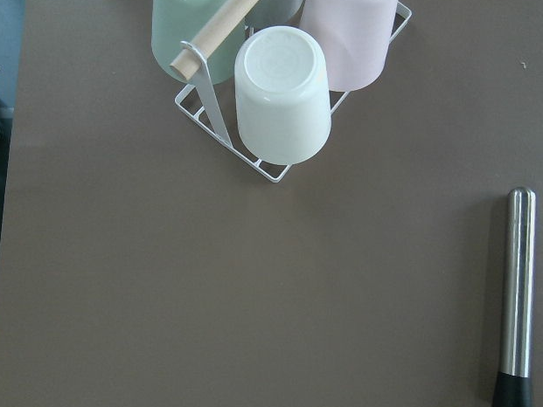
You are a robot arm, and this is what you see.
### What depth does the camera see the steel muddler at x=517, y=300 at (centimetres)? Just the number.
37.1

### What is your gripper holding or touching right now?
No gripper fingers are clearly visible, and nothing can be seen being held.

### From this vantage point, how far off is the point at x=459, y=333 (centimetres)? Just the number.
38.1

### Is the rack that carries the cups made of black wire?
No, the rack is white.

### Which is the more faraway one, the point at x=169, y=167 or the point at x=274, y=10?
point at x=169, y=167

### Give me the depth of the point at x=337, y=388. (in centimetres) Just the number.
37.4

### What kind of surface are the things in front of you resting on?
A plain, smooth grey-brown surface.

